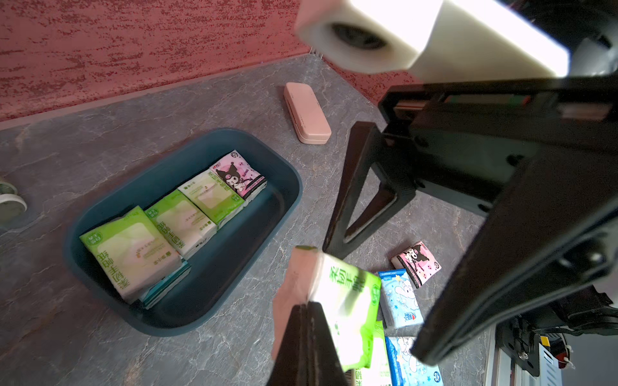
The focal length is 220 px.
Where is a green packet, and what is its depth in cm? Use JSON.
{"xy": [136, 256], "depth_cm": 20.9}
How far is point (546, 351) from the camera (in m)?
0.380
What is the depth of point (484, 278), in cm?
7.0
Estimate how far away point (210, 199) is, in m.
0.298
